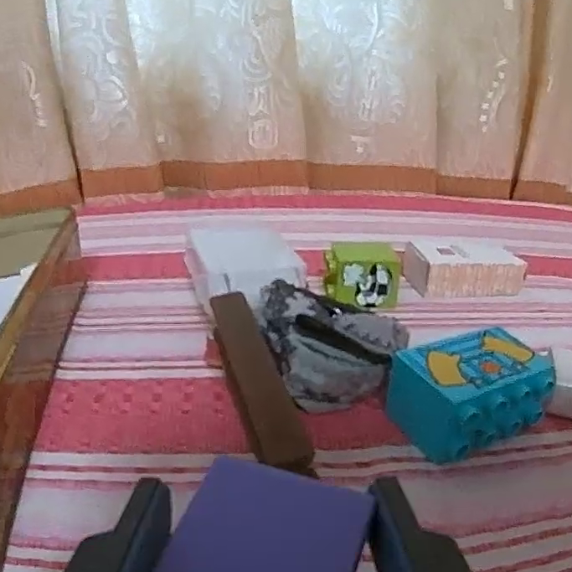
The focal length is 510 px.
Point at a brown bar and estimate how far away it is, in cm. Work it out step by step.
Pixel: (261, 388)
Endpoints: (232, 398), (282, 381)
Size in the image = sqrt((282 - 232)**2 + (398 - 381)**2) = 53 px
Actual size ~ 2.0 cm
Depth = focal length * actual size / size in the image = 510 * 2.0 / 53 = 19.2 cm
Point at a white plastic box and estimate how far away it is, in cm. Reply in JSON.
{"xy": [244, 262], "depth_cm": 25.8}
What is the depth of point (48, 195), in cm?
49.7
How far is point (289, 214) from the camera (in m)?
0.474
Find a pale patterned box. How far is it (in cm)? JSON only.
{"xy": [466, 268], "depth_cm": 31.1}
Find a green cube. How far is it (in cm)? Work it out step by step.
Pixel: (363, 275)
Endpoints: (325, 274), (400, 276)
Size in the image = sqrt((400 - 325)**2 + (276 - 274)**2) = 75 px
Actual size ~ 4.5 cm
Depth = focal length * actual size / size in the image = 510 * 4.5 / 75 = 30.6 cm
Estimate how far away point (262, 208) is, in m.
0.489
